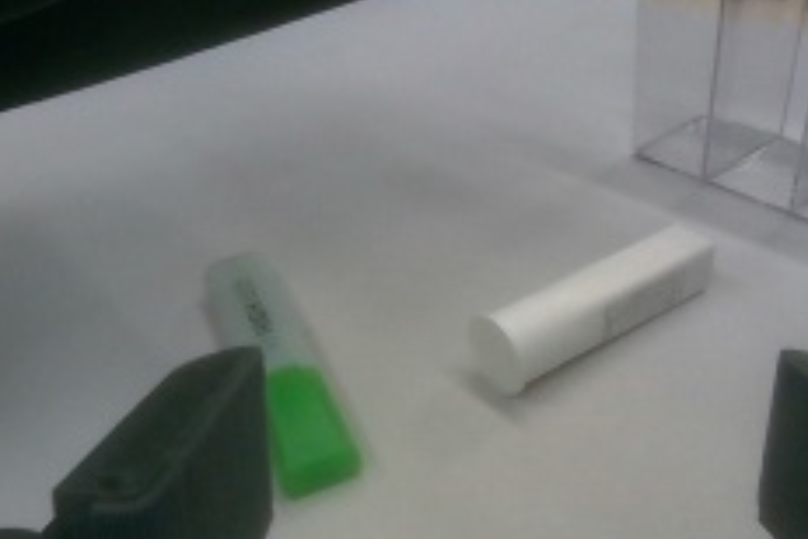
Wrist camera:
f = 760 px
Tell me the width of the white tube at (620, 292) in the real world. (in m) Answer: 0.024 meters
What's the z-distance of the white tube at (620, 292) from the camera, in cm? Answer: It's roughly 24.3 centimeters from the lens.
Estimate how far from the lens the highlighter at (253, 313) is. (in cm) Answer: Close to 26.4 centimeters.
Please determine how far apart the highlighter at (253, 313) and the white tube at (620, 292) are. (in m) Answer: Just about 0.124 meters.
